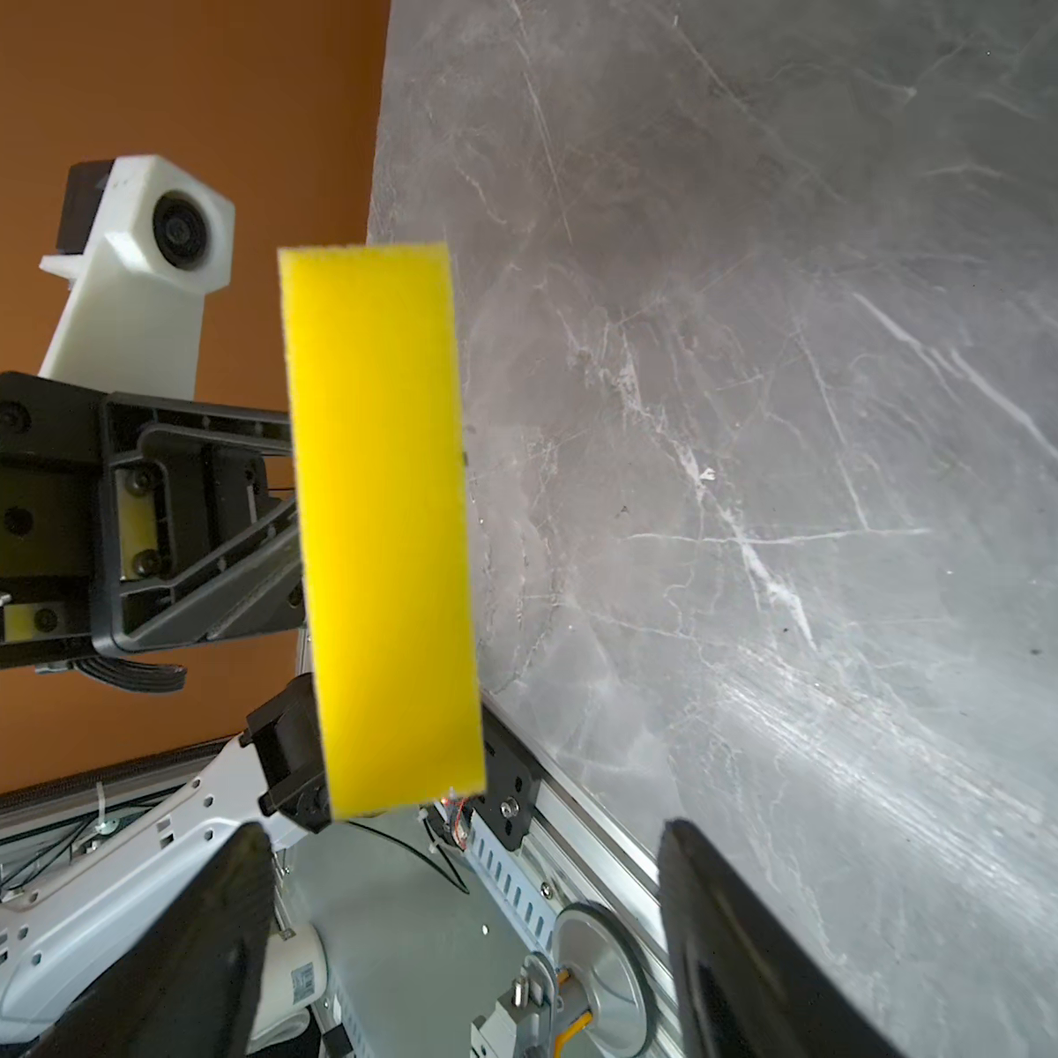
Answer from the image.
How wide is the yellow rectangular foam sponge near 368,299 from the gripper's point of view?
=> It measures about 2.6cm.
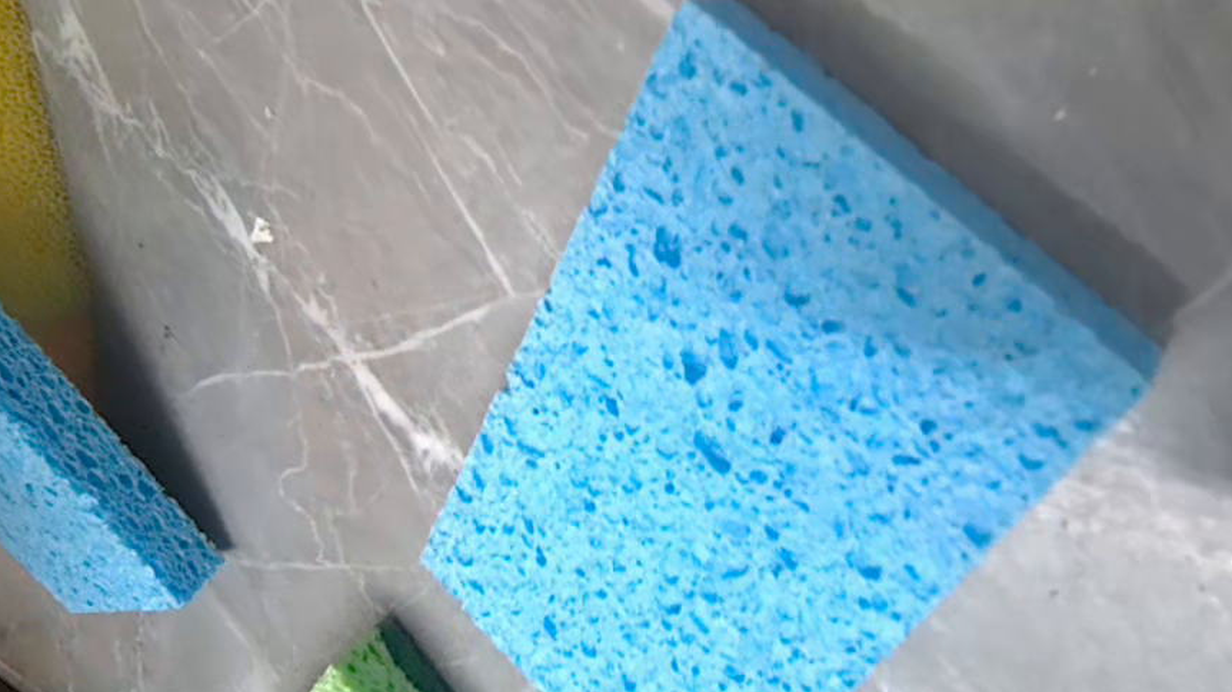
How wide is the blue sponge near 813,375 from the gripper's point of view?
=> It measures about 7.4cm.
